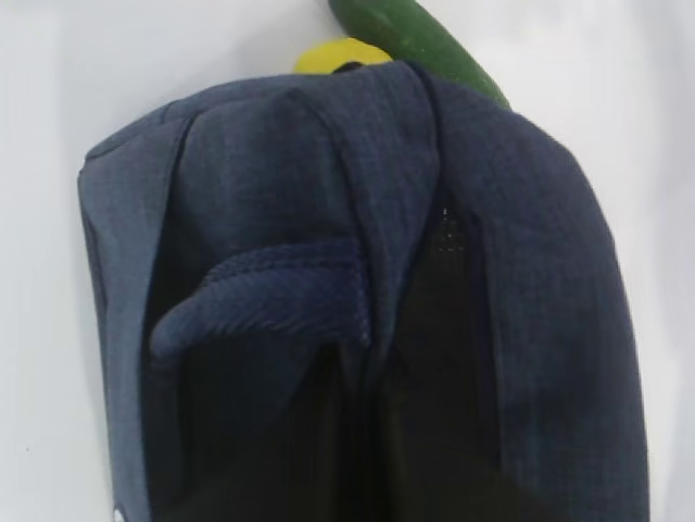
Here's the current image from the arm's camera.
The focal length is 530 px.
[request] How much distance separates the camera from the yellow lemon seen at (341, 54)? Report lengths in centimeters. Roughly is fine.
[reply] 30cm.
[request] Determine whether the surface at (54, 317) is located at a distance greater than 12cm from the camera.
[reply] Yes.
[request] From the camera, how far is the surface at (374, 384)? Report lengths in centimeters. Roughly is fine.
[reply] 10cm.
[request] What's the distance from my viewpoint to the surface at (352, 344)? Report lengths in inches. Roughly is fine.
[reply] 4in.
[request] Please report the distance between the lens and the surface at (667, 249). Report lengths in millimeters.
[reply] 478mm.
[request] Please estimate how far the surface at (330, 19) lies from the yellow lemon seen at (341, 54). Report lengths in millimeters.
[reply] 27mm.
